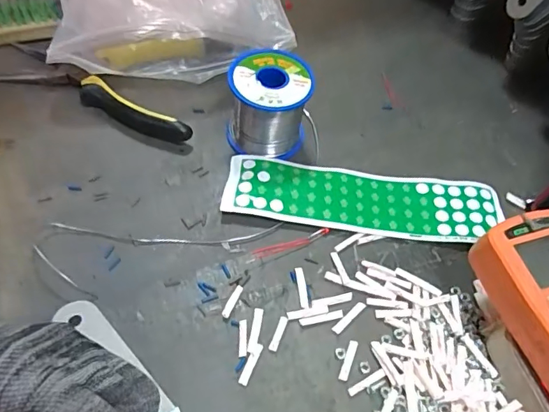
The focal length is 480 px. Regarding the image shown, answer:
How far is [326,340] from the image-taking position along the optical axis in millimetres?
318

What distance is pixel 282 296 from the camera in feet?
1.092

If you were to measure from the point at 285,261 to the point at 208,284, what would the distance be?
58 mm

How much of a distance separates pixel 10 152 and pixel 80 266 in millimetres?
124

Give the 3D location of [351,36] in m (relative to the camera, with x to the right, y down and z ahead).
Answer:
(0.082, -0.181, 0.515)

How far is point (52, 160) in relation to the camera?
380 mm

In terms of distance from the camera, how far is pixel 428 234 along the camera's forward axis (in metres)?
0.370

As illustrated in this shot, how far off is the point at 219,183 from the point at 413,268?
16.2cm

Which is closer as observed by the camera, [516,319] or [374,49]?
[516,319]

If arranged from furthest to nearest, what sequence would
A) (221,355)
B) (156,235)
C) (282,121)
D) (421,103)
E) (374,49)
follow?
1. (374,49)
2. (421,103)
3. (282,121)
4. (156,235)
5. (221,355)

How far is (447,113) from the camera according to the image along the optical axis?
442 mm

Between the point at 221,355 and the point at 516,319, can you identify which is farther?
the point at 221,355

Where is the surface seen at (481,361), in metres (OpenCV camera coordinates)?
(0.132, 0.100, 0.307)

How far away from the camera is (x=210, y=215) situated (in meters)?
0.364

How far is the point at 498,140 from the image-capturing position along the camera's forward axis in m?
0.437

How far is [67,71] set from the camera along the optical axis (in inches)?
16.41

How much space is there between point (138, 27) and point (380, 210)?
241 millimetres

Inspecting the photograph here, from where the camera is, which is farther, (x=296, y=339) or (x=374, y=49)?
(x=374, y=49)

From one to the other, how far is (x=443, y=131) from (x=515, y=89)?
0.117 m

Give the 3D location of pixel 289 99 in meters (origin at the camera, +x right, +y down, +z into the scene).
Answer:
(0.011, -0.080, 0.361)

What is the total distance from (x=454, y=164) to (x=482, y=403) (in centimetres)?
20.6

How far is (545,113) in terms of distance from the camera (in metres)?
0.462

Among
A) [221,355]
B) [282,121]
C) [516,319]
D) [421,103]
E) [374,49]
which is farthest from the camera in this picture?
[374,49]
